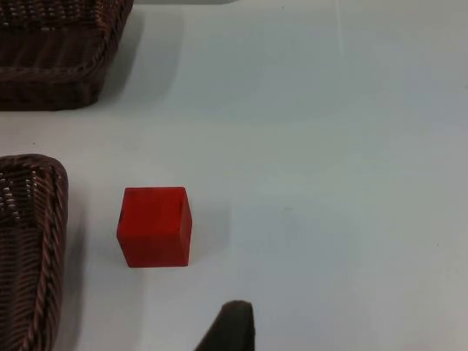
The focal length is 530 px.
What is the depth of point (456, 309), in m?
0.414
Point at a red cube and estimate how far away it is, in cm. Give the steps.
Pixel: (153, 234)
Endpoints: (154, 188), (154, 266)
Size in pixels = 266 − 188 = 78 px
Actual size ≈ 6.5 cm
Depth = focal length × actual size / size in pixels = 530 × 6.5 / 78 = 44.2 cm
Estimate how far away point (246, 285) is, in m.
0.430
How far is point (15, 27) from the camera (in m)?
0.646
